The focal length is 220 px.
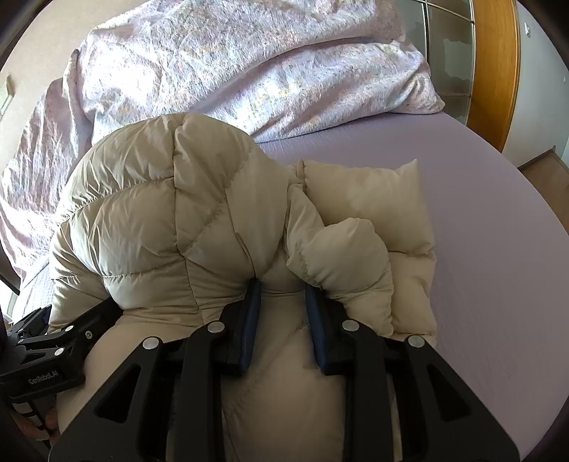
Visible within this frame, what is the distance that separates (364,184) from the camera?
0.347ft

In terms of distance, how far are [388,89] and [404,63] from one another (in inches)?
2.82

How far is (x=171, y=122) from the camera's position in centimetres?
9.7

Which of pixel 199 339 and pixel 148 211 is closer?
pixel 199 339

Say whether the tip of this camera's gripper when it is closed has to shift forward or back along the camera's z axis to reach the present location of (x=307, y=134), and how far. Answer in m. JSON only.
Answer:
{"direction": "forward", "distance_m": 0.149}

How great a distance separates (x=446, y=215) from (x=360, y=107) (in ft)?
0.611

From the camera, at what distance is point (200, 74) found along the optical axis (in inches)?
8.16

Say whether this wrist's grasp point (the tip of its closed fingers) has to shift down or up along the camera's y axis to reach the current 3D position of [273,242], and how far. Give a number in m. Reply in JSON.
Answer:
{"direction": "up", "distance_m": 0.031}

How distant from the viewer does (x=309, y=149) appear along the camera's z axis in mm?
255

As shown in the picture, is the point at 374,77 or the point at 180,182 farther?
the point at 374,77

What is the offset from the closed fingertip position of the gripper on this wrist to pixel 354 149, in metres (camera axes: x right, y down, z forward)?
(0.083, -0.134, 0.110)

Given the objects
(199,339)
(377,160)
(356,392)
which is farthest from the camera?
(377,160)

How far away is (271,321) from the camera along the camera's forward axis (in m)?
0.105

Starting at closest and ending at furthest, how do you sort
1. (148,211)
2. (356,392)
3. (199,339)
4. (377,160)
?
(356,392) < (199,339) < (148,211) < (377,160)

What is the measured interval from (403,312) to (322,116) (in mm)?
255

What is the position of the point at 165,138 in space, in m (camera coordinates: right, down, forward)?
(-0.061, -0.048, 0.094)

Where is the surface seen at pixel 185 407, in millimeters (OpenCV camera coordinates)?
(-26, 47, 40)

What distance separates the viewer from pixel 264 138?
0.901 ft

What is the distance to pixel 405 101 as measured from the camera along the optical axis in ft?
0.828

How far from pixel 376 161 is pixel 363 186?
14.0cm

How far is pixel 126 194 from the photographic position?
0.093m

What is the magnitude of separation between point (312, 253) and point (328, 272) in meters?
0.011

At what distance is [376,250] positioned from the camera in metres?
0.089

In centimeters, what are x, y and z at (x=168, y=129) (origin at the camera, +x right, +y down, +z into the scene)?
(-6.1, -5.4, 9.5)

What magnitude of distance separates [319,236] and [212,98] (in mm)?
252

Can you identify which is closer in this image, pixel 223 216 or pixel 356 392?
pixel 356 392

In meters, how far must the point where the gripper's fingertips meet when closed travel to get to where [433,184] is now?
0.184
